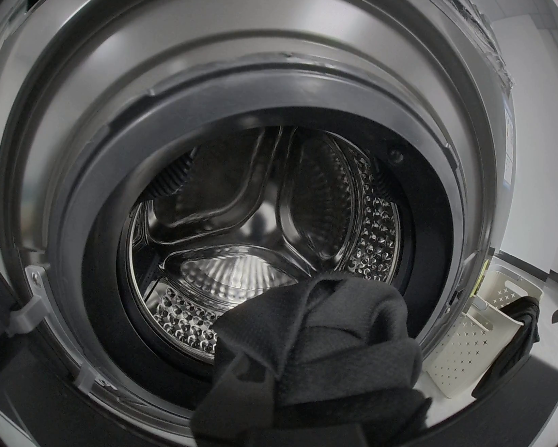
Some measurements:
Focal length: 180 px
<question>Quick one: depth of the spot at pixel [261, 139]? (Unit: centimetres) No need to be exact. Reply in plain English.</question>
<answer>The spot at pixel [261, 139] sits 34 centimetres from the camera.</answer>
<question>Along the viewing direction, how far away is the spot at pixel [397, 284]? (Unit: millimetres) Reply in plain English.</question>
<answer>The camera sees the spot at pixel [397, 284] at a depth of 192 millimetres.</answer>
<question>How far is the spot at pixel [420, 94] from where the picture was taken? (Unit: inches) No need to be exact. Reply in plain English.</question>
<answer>The distance from the camera to the spot at pixel [420, 94] is 3 inches.</answer>
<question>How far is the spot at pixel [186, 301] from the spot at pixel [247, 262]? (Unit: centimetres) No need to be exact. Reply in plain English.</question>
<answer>The distance from the spot at pixel [186, 301] to the spot at pixel [247, 262] is 17 centimetres.</answer>
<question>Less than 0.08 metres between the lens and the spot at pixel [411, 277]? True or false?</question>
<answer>false</answer>
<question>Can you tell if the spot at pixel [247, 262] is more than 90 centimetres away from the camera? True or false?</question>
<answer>false</answer>
